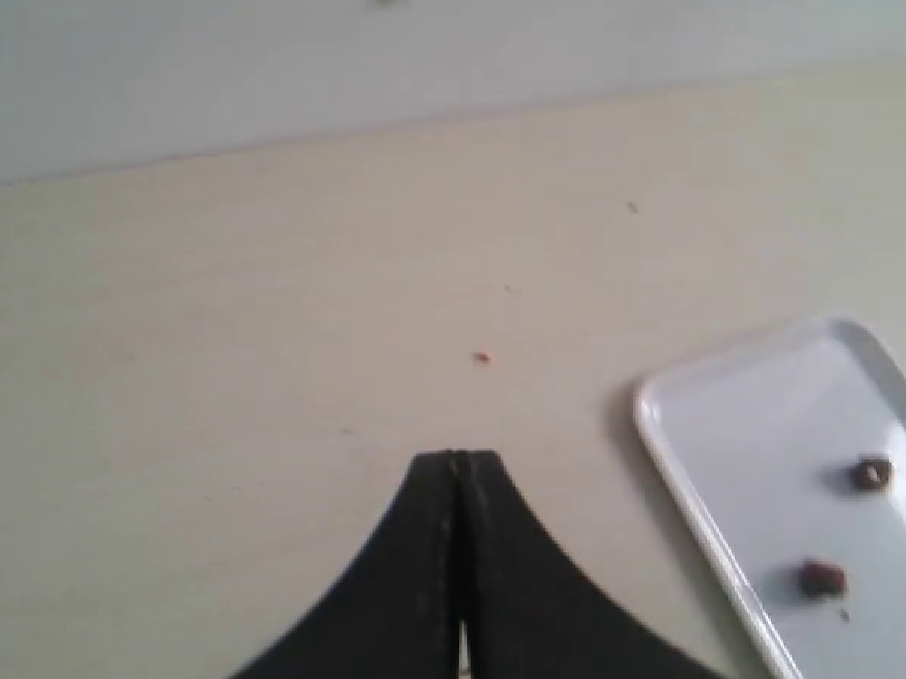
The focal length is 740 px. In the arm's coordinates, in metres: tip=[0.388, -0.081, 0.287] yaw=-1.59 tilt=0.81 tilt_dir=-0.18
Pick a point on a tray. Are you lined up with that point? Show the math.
Tray: at (755, 429)
Going straight down, the gripper lands at: (352, 614)
Gap right in the image ≈ 0.249 m
Gap up in the image ≈ 0.111 m
Image right, in the arm's axes = (cos(yaw), sin(yaw)) = (cos(-1.59), sin(-1.59)) = (-0.019, -1.000)
Image up, in the arm's axes = (-sin(yaw), cos(yaw)) = (1.000, -0.019)
Move = gap right × image right + gap up × image up = 0.249 × (-0.019, -1.000) + 0.111 × (1.000, -0.019) = (0.106, -0.251) m
Target = tip + move = (0.388, -0.081) + (0.106, -0.251) = (0.494, -0.332) m
Length of the move = √(0.106² + (-0.251)²) = 0.272 m
Lined up (within 0.02 m)? 0.272 ≥ 0.02, so no
